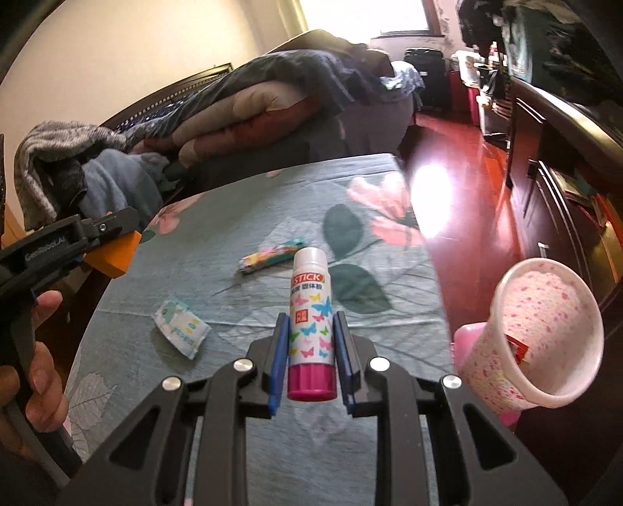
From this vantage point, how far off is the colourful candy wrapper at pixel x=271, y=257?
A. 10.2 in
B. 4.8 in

A.

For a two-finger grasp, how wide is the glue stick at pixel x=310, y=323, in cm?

2.0 cm

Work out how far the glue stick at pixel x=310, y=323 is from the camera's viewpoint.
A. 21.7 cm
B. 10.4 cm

B.

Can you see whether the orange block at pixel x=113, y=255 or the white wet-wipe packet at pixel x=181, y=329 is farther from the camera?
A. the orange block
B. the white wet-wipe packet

B.

